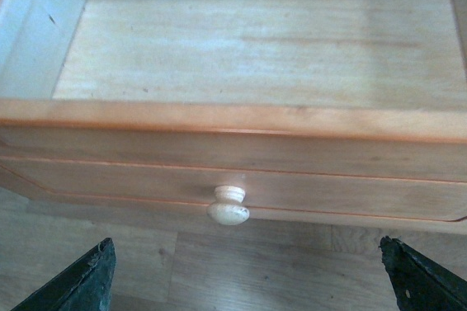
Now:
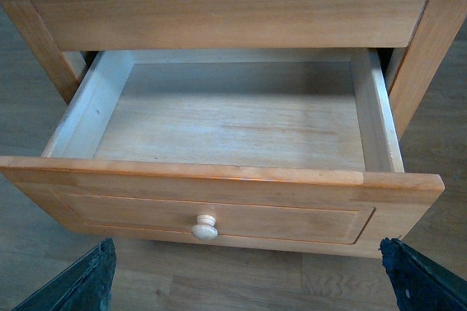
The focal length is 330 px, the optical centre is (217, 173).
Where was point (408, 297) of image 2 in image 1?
on the gripper
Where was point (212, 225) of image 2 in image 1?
[241, 202]
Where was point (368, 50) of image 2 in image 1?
out of view
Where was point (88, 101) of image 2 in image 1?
[32, 1]
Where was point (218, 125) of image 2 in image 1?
[236, 37]
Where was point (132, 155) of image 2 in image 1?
[110, 87]
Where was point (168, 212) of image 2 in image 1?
[168, 181]
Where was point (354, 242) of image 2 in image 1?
[458, 220]
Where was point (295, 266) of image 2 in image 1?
hidden
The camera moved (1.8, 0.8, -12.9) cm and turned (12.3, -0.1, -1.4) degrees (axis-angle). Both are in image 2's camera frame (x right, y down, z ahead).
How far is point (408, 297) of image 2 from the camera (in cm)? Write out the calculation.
In image 1: it moves with the camera, so can't triangulate
Depth ~ 8.8 cm
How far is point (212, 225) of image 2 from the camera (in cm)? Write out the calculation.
In image 1: (241, 202)
Lens distortion: small
Without the rotation = (241, 202) rotated by (-12.3, 0.1, 1.4) degrees = (241, 277)
Shift in y = 277 - 225 = 52 px
Pixels from centre = 277 - 173 = 104 px
Depth = (focal length * move down - pixels from centre * move ahead) / shift = (330 * 0.8 - 104 * (-12.9)) / 52 = (264 - (-1341.6)) / 52 = 1605.6 / 52 = 30.9 cm
